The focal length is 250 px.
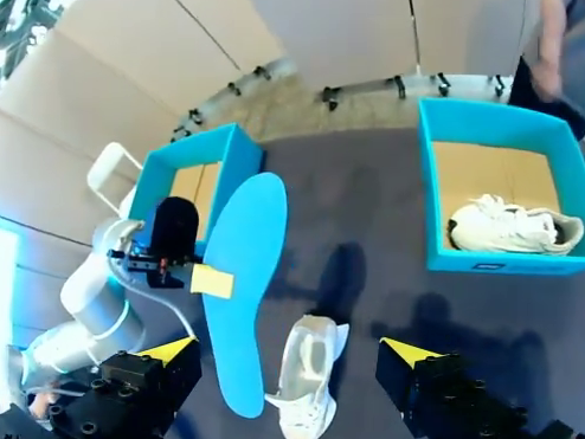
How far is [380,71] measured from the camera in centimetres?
138.3

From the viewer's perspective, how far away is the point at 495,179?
0.404 m

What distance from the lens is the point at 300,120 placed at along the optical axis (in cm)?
172.4

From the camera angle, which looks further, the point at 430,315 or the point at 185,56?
the point at 185,56

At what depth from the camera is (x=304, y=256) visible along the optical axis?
52.6 centimetres

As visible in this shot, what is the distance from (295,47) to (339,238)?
52.14 inches

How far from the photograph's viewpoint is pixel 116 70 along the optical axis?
4.787ft

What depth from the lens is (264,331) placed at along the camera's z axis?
1.648ft

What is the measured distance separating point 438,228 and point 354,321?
9.50 inches

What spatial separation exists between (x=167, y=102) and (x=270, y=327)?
2435 millimetres

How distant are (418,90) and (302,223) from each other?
1549 mm

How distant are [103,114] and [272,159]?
1831mm

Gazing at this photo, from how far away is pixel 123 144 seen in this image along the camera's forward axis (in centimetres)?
170.8

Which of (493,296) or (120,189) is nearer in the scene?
(493,296)

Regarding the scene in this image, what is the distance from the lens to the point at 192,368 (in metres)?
0.088

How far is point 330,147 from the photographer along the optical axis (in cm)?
59.7

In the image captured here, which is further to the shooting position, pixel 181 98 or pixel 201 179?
pixel 181 98

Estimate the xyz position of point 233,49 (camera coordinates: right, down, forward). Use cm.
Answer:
(-49.3, -150.9, 176.7)

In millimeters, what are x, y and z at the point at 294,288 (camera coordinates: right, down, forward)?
(4, 144, 511)

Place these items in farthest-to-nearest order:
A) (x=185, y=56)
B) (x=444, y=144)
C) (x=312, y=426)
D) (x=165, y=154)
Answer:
(x=185, y=56) > (x=165, y=154) > (x=444, y=144) > (x=312, y=426)

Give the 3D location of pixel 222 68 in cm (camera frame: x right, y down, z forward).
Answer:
(-62.7, -141.4, 192.7)

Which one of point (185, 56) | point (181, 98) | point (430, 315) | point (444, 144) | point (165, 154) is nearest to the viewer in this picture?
point (430, 315)

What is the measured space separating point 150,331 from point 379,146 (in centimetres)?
84.6
